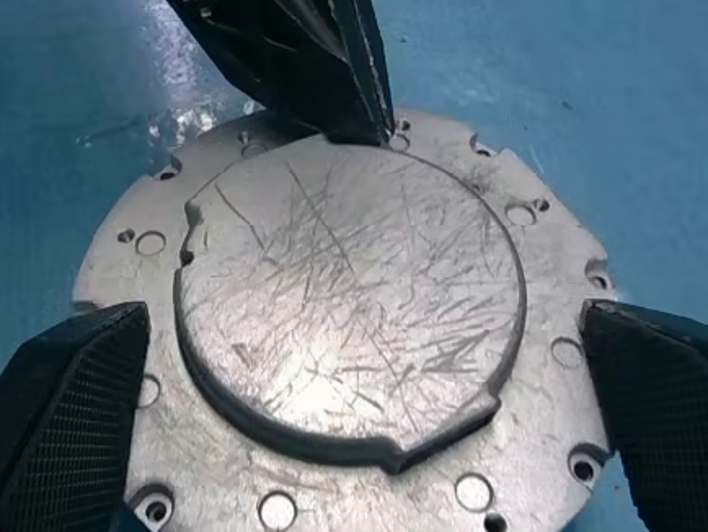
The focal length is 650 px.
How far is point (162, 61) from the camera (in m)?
0.199
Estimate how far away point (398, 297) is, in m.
0.100
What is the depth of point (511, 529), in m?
0.085
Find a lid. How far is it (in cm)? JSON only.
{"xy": [351, 288], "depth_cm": 10.1}
